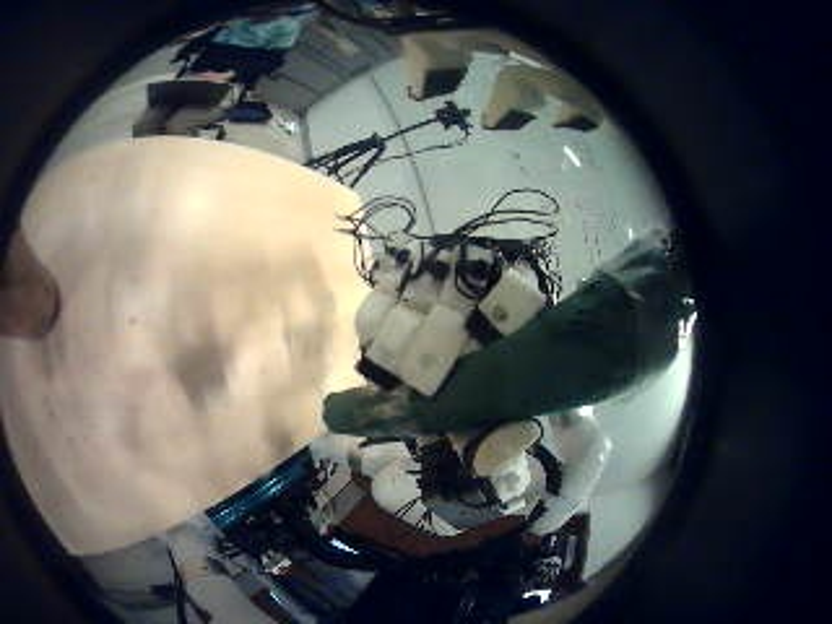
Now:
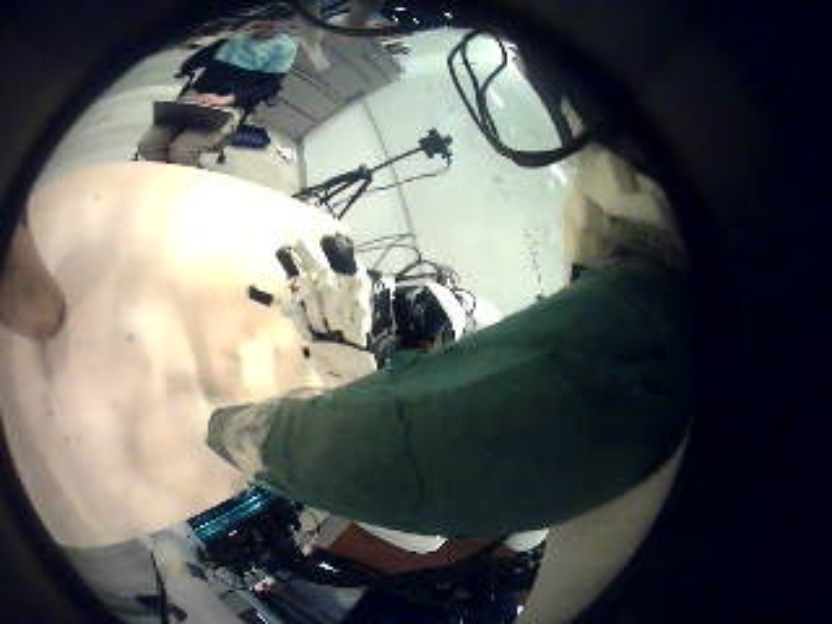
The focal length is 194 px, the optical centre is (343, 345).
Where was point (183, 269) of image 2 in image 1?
[186, 242]
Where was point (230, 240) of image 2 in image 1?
[236, 210]
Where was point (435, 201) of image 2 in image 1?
[450, 172]
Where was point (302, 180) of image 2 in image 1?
[308, 153]
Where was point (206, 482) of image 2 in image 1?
[223, 470]
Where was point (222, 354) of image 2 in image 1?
[233, 334]
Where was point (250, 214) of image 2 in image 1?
[258, 182]
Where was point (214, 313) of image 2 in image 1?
[223, 289]
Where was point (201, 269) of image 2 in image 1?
[206, 241]
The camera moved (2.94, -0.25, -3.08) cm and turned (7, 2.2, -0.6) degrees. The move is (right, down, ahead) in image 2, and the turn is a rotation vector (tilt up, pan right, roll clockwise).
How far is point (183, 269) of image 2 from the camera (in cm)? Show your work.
Match in image 1: (186, 242)
Lens distortion: too large to triangulate
Estimated depth ≈ 29.7 cm
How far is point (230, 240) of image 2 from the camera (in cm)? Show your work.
Match in image 1: (236, 210)
Lens distortion: too large to triangulate
Estimated depth ≈ 37.8 cm
